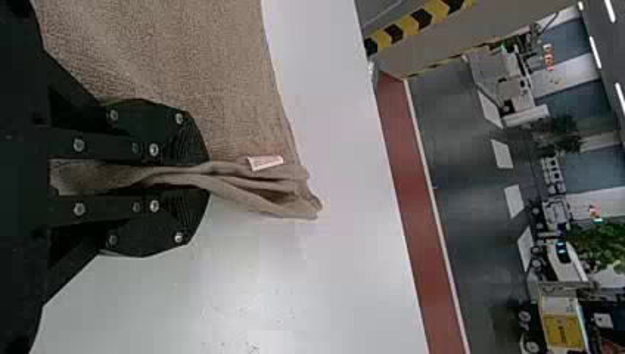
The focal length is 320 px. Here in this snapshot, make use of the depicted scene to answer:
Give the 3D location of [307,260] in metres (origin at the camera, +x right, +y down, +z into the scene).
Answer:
(-0.009, 0.073, 0.276)

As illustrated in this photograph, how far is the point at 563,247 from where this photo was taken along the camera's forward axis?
572.6cm

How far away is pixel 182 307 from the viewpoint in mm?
189

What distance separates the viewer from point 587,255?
6.526m

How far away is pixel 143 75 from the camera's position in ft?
0.629

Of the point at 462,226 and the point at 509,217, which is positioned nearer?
the point at 462,226

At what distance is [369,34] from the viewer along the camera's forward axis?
7.074ft

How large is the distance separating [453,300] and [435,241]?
1.734 feet

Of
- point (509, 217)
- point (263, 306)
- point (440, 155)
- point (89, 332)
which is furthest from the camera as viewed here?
point (509, 217)

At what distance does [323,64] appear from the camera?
0.360 meters

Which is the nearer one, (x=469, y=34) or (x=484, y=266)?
(x=469, y=34)

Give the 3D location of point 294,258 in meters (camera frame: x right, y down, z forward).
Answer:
(-0.019, 0.069, 0.264)

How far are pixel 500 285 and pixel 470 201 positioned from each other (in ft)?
3.896

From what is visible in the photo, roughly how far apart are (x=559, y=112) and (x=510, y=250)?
8.221 meters

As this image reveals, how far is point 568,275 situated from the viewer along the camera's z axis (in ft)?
17.534

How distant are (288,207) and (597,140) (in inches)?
544.83

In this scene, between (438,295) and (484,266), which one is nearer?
(438,295)

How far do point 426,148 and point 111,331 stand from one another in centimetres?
318.9

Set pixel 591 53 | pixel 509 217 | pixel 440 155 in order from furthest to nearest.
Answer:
pixel 591 53, pixel 509 217, pixel 440 155

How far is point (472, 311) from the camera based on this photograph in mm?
3047

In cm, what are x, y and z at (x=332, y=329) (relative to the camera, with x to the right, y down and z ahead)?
(1.3, 13.6, 28.2)

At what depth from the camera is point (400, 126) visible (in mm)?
2719

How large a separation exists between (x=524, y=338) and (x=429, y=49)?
406.6 cm
